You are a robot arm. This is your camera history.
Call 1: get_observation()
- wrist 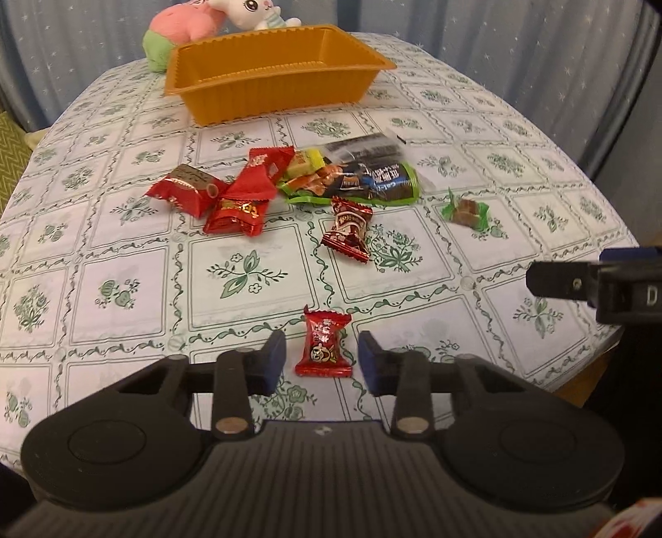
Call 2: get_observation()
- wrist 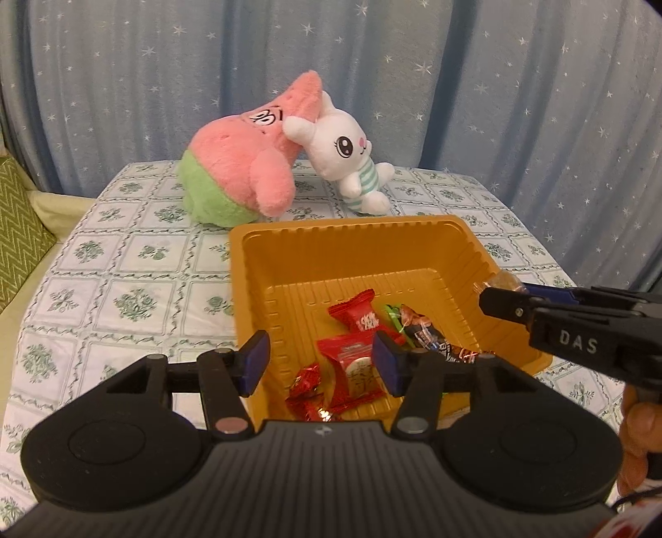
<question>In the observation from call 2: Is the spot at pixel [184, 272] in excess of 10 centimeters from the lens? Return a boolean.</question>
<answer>True</answer>
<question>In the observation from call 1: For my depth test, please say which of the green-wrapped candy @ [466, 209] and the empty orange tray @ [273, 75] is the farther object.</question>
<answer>It's the empty orange tray.</answer>
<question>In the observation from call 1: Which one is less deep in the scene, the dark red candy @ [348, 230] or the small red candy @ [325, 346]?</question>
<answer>The small red candy sits closer.</answer>
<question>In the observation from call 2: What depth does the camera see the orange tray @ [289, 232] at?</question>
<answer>About 30.0 centimeters.</answer>
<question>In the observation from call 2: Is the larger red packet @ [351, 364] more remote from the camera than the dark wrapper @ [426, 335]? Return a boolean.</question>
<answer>False</answer>
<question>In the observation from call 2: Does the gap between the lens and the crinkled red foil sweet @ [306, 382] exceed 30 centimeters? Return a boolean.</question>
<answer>False</answer>
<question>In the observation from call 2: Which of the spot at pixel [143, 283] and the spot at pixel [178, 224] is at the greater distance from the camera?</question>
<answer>The spot at pixel [178, 224] is more distant.</answer>
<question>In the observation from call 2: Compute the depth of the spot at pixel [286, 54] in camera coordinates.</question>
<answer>55.3 centimeters or so.</answer>
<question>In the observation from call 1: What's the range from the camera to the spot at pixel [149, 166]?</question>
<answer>Close to 27.9 centimeters.</answer>
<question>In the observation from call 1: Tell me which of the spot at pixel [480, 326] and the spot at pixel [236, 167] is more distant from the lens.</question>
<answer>The spot at pixel [236, 167] is further away.</answer>
